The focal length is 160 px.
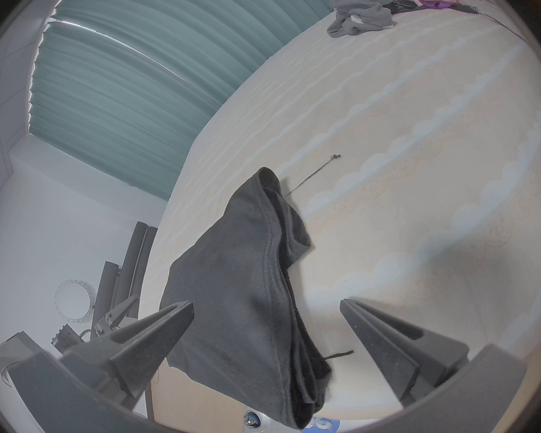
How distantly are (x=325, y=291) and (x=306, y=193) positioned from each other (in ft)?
0.30

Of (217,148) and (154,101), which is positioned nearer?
(217,148)

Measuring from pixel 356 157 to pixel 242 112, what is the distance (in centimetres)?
47.9

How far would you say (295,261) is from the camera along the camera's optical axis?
12.7 cm

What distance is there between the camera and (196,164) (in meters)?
0.60

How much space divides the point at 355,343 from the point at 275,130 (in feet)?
0.94

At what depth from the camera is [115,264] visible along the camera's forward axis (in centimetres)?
135.3

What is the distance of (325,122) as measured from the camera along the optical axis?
0.18 meters

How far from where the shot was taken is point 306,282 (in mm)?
119

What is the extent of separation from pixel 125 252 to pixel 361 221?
2602 millimetres

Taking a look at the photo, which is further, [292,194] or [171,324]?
[292,194]

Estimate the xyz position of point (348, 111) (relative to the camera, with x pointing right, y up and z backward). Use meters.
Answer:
(0.090, 0.120, -0.158)

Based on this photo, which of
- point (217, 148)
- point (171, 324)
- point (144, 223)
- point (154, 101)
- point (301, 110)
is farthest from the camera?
point (144, 223)

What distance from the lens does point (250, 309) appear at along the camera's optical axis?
0.399 feet

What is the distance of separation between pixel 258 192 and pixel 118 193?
251.3cm

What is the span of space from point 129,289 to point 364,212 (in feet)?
7.30

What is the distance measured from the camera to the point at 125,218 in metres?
1.67

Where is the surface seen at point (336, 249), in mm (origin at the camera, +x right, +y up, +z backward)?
(49, -24, -114)

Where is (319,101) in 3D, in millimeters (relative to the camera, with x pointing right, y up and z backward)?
(73, 168, -205)

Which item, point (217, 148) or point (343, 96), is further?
point (217, 148)

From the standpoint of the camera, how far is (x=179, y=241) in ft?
1.20

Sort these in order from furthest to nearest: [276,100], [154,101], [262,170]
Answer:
[154,101], [276,100], [262,170]

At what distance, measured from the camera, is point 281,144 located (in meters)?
0.22
